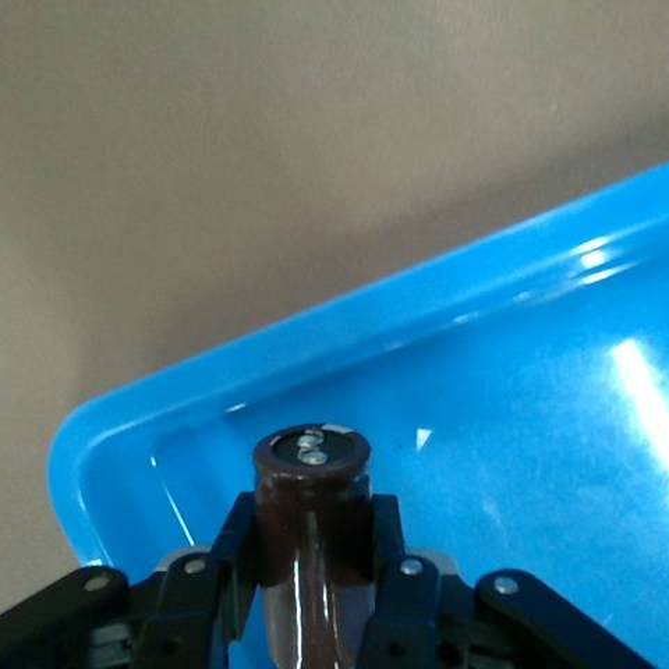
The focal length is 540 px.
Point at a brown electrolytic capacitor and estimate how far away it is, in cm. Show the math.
Position in the image: (312, 481)
Opposite edges: (260, 549), (372, 544)
Apparent span = √((372 − 260)² + (549 − 544)²) = 112 px
Real span ≈ 2.8 cm
Distance = focal length × real span ÷ apparent span = 540 × 2.8 ÷ 112 = 13.5 cm
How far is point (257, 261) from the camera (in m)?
0.186
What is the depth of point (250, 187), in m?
0.181
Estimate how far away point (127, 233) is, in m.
0.194
